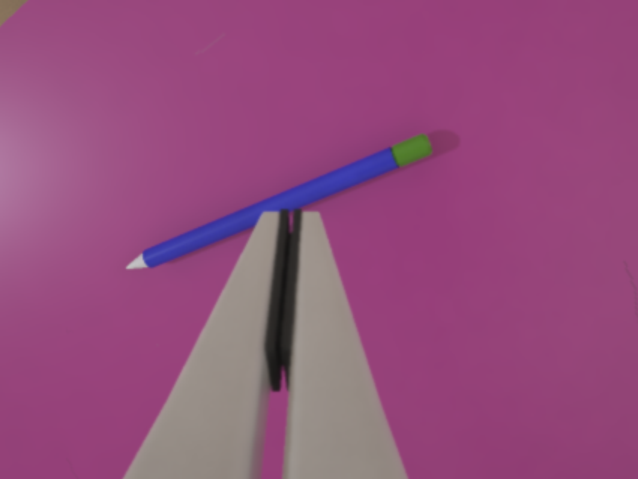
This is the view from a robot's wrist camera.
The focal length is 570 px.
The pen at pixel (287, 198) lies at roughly 7.5 inches from the camera.
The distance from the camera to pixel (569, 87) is 6.6 inches.
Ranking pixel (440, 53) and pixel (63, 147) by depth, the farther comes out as pixel (63, 147).
